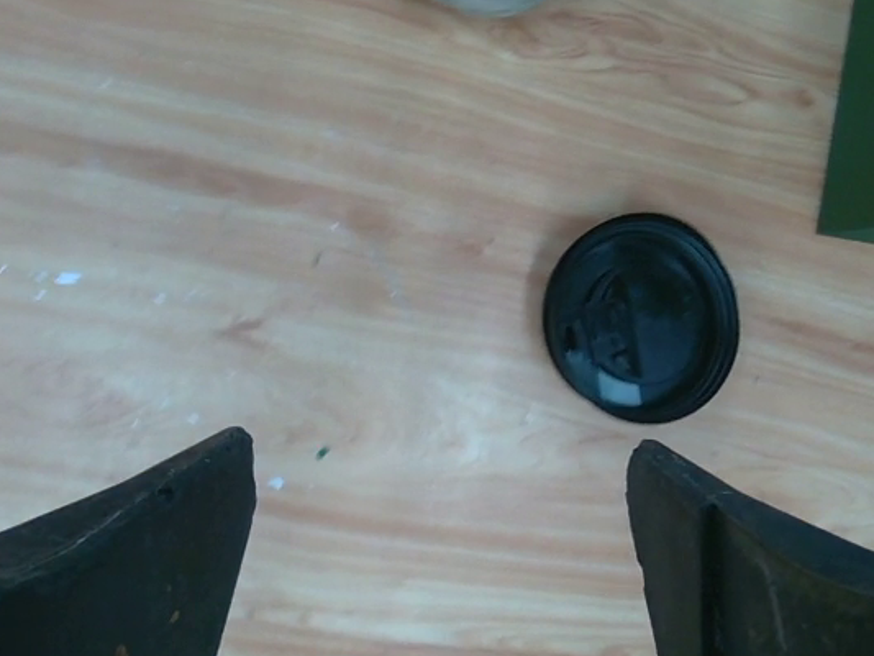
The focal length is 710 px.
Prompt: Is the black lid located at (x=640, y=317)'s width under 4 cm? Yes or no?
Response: no

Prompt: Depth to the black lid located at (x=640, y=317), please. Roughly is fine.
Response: around 0.32 m

